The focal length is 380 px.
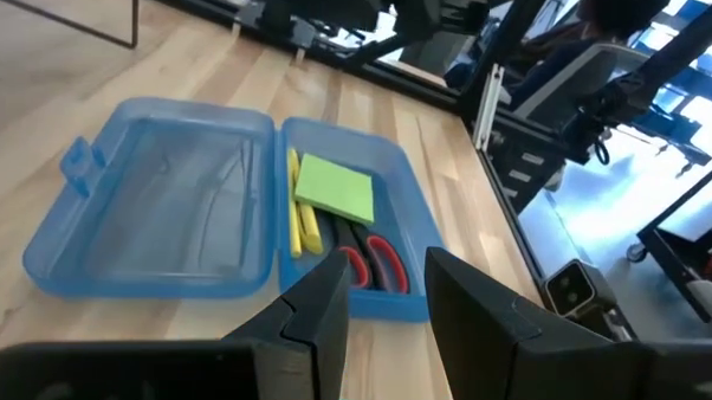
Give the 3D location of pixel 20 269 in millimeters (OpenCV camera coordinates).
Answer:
(-191, 39, 213)

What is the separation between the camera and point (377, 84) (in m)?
0.67

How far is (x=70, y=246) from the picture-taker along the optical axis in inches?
9.31

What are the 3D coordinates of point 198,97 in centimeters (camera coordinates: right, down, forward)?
(-17.7, -11.5, 42.4)

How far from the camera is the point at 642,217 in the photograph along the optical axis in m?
3.11

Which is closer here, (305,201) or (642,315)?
(305,201)

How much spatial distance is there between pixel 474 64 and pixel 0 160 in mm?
657

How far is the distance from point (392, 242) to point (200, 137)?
210 millimetres

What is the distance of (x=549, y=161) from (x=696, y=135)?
432.6 centimetres

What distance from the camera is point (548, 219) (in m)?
2.48

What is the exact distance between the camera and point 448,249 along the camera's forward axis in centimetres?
39.2

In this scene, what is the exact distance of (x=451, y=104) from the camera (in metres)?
0.70

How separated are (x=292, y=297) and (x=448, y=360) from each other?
0.04 meters

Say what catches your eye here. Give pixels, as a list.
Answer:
- yellow pencil (292, 210)

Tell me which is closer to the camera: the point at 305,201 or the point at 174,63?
the point at 305,201

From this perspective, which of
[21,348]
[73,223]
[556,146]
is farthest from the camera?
[556,146]

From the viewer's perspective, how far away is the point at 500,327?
0.208 ft

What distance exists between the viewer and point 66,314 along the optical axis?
7.99 inches
